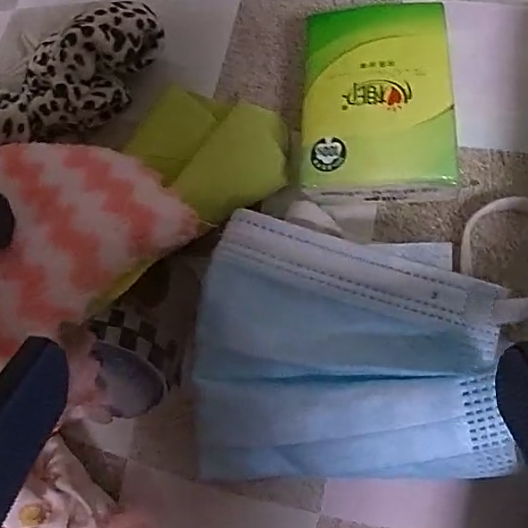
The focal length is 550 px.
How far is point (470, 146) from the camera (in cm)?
17.5
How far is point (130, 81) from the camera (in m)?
0.22
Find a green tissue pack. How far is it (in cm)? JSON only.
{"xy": [379, 101], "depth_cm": 16.3}
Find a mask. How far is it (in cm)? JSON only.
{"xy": [344, 359], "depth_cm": 13.8}
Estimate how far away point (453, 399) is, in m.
0.12
